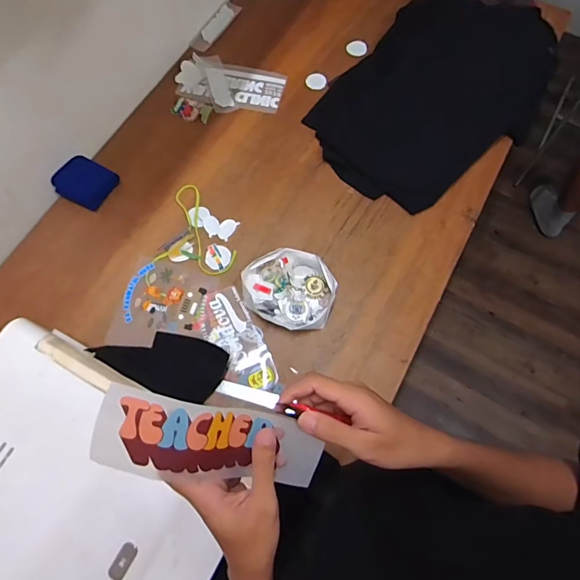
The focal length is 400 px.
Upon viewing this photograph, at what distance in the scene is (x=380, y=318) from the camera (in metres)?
0.863

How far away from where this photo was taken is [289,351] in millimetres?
836

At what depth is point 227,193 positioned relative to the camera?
0.971 m

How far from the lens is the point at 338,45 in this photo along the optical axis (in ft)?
3.716

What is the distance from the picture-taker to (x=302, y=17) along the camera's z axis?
1.188m

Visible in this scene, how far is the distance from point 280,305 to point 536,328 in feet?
4.329

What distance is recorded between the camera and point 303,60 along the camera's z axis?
111.7cm

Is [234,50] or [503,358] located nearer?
[234,50]

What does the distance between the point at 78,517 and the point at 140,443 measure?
41.1 centimetres

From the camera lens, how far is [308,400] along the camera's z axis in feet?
1.214

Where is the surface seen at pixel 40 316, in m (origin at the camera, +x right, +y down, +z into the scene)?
(-0.545, 0.057, 0.876)

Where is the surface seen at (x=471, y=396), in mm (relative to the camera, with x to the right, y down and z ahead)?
(711, 420, 1571)

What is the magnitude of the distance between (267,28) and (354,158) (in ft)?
1.730

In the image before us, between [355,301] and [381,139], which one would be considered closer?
[355,301]

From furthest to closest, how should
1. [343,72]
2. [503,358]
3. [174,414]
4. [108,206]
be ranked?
1. [503,358]
2. [343,72]
3. [108,206]
4. [174,414]

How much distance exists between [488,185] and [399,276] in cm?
32.7

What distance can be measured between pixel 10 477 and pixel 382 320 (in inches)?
27.80

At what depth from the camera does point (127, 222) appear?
95.5 cm

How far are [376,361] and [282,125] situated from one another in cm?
63.9

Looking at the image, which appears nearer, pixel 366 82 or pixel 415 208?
pixel 415 208

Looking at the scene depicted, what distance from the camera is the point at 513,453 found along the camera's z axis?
5.028 feet

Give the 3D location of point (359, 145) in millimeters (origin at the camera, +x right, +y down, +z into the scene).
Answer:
(170, -355, 981)

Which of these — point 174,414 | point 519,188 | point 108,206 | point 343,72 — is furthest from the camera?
point 519,188
